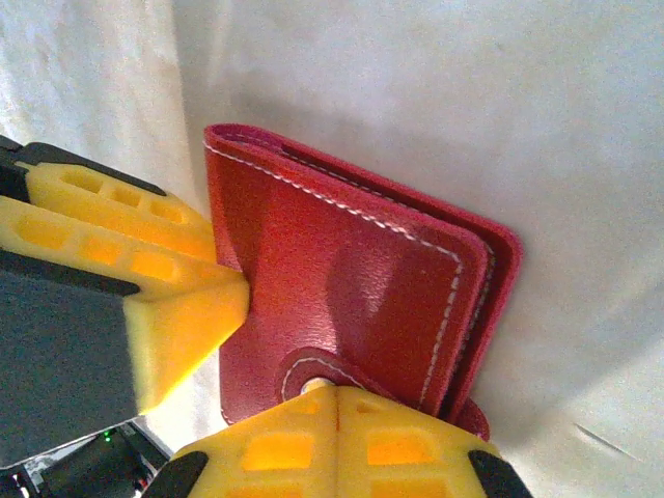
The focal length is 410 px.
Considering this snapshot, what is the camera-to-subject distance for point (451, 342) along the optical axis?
0.238 ft

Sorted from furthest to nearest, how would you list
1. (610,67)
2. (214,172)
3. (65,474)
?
(65,474) → (214,172) → (610,67)

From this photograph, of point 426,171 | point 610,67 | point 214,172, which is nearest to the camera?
point 610,67

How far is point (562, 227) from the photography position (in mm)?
65

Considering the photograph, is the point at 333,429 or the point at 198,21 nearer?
the point at 333,429

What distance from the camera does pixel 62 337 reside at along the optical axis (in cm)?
8.3

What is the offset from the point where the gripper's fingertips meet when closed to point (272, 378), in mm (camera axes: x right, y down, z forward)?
(-18, 1, 25)

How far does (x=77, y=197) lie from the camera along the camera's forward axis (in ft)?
0.352

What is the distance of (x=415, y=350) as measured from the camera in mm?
78

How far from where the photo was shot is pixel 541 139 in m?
0.062

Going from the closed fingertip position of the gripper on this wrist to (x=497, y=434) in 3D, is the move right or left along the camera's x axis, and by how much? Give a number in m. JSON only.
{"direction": "right", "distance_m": 0.036}

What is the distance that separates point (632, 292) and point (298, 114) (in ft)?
0.239

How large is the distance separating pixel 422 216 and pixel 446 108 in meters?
0.019

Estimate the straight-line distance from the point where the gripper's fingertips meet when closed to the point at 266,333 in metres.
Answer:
0.030

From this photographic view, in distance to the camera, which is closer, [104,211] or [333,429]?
[333,429]

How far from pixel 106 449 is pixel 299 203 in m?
0.355

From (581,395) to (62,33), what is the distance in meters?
0.210

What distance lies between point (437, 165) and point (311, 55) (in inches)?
1.41

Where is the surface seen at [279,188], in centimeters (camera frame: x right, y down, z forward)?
(-1.1, -1.4, 8.8)

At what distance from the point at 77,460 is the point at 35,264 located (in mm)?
333

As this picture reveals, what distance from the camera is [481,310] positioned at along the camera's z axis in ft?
0.243

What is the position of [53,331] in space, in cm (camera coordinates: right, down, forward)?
(-5.6, 1.6, 8.1)

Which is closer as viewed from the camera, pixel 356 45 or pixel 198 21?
pixel 356 45

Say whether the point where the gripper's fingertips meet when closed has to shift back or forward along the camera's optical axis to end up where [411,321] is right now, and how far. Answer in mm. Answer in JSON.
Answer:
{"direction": "back", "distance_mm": 17}

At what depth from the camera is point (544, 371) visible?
7.6cm

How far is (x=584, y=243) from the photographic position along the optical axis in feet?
0.208

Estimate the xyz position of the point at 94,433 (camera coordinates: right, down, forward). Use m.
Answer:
(-0.057, 0.043, 0.097)
